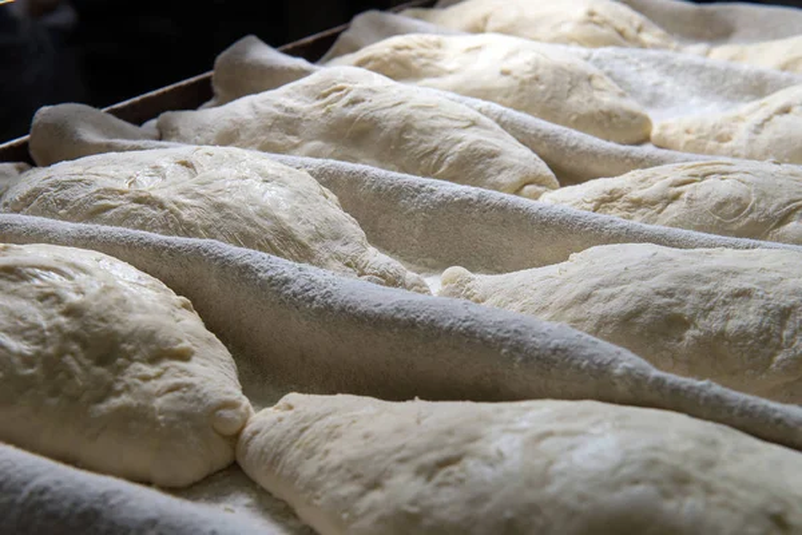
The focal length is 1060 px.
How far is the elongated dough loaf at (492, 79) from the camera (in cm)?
72.6
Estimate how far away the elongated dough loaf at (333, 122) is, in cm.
63.7
